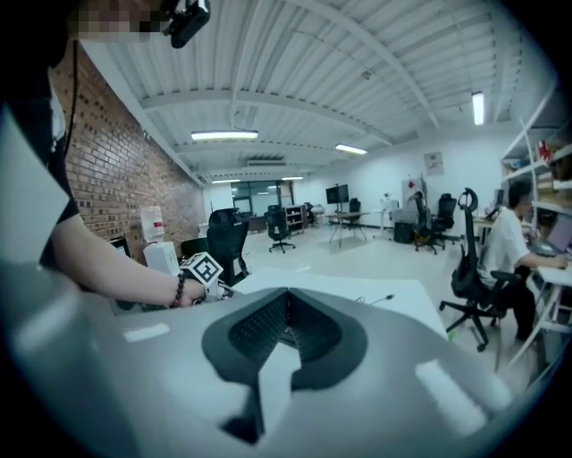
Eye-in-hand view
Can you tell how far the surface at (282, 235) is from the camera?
303.3 cm
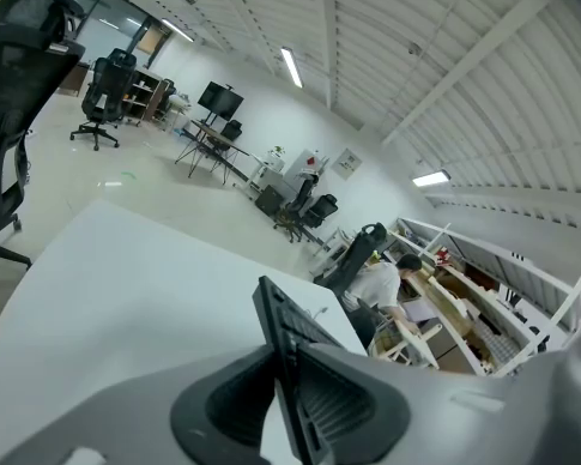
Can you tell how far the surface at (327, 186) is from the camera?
399.9 cm
